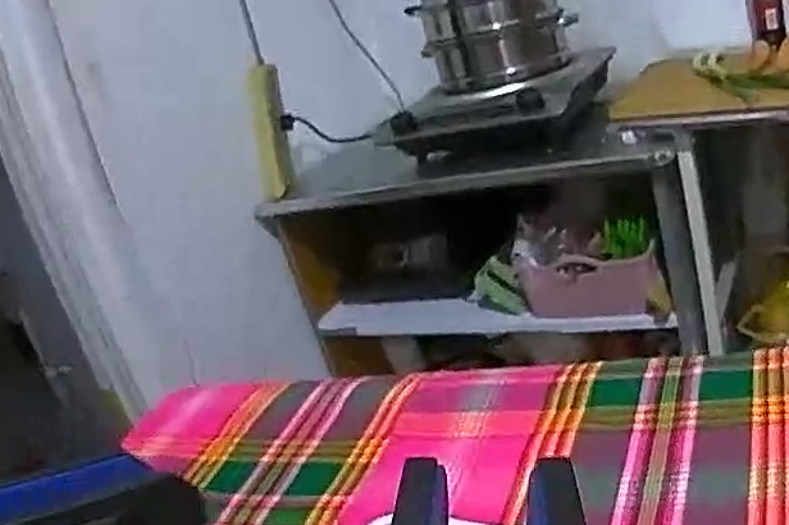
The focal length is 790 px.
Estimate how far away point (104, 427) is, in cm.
185.0
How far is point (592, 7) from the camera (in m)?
1.444
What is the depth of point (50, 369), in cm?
196.0
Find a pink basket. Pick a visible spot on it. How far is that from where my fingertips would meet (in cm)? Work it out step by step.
Where the fingertips would meet: pixel (487, 503), depth ≈ 12.9 cm
Pink basket: pixel (582, 284), depth ≈ 119.7 cm
Ahead = object depth - fingertip depth = 119.7 - 12.9 = 106.8 cm
Right of the fingertips ≈ 15.2 cm
Down from the fingertips ≈ -3.8 cm
Total distance = √(ahead² + right² + down²) = √(106.8² + 15.2² + (-3.8)²) = 107.9 cm
